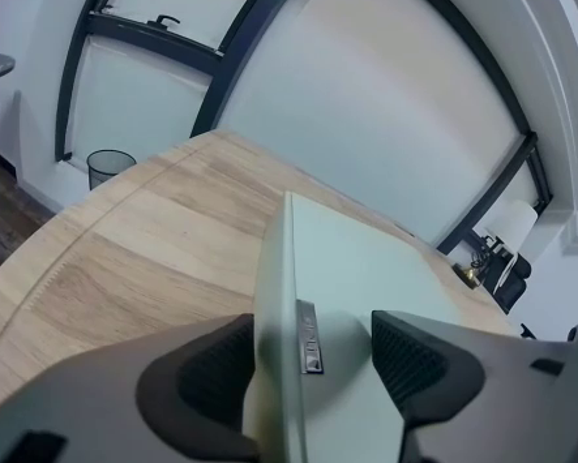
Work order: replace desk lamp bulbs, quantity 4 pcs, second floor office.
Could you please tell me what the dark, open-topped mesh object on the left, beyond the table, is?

It looks like a wastepaper bin.

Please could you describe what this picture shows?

A gripper with dark ridged pads is around a pale green, flat-sided object by a wooden surface, with large dark-framed windows covered by white blinds behind.

For this image, is the camera closer to the spot at (335,316) or not, when compared with point (192,208)?

Yep

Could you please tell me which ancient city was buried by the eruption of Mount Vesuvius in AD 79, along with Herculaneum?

Pompeii was buried by the eruption along with Herculaneum.

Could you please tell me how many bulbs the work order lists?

4 pcs

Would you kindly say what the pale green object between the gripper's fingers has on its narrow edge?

It has a small metallic label or plate on its narrow edge.

Quick one: point (441,202) nearer the lens than point (182,307)?

Nope

